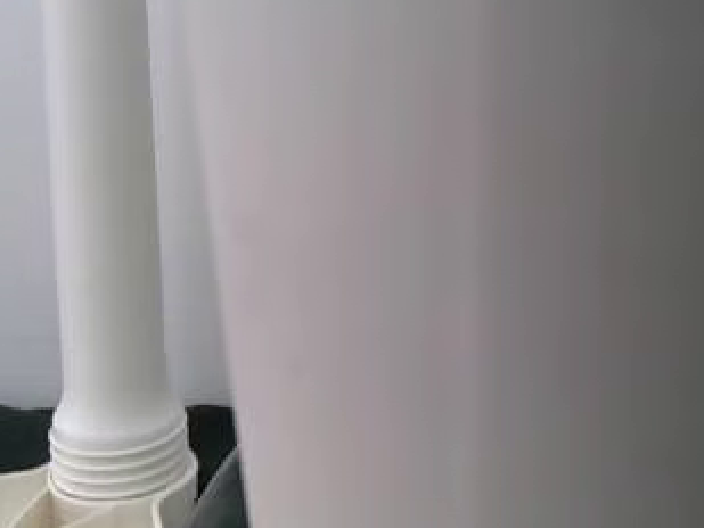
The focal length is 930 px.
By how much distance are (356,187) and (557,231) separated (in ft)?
0.040

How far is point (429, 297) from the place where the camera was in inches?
2.05

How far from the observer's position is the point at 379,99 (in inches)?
2.02

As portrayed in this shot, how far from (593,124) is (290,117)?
18 millimetres

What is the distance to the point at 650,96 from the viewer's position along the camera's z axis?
45mm

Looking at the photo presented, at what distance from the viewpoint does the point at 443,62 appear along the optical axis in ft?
0.160

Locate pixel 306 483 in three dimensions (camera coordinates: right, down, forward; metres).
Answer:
(-0.003, 0.015, 0.061)

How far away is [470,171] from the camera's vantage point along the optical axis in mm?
49

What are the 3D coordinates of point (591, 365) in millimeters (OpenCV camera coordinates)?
(13, 6, 49)

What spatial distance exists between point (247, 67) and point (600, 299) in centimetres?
2.5

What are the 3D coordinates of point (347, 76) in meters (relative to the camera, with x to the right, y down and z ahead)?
(0.000, -0.010, 0.052)

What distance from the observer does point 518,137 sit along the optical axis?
48mm

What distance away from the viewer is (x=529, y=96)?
47 millimetres

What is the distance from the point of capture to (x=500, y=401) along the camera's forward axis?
52 mm

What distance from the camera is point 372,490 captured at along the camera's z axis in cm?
5.8

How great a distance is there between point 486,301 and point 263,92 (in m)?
0.018
